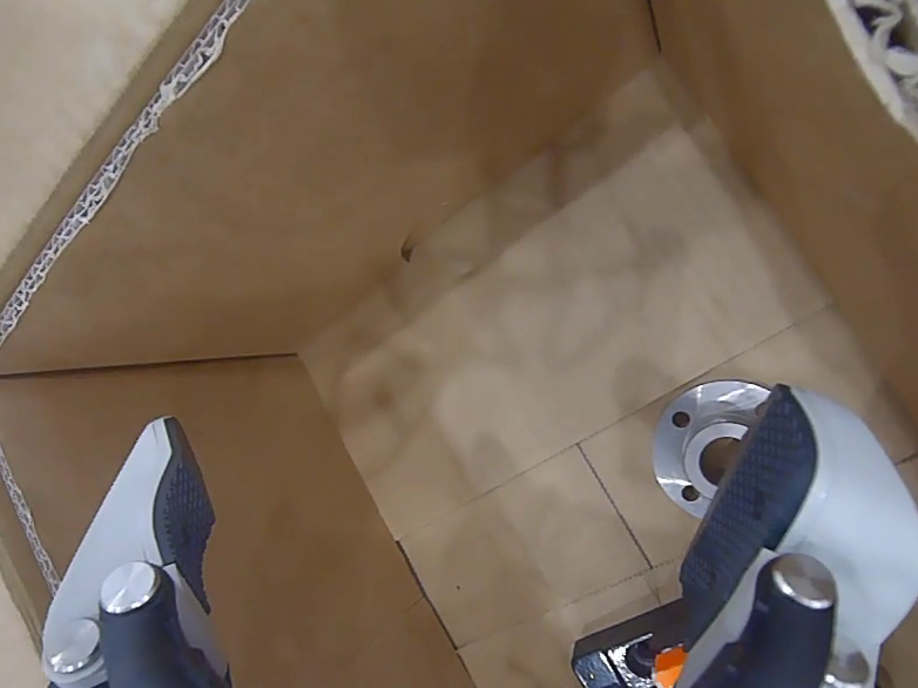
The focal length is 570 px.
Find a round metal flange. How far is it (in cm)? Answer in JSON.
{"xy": [709, 418], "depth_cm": 21.6}
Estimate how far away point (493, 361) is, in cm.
26.5
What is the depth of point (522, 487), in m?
0.266
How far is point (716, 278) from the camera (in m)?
0.223
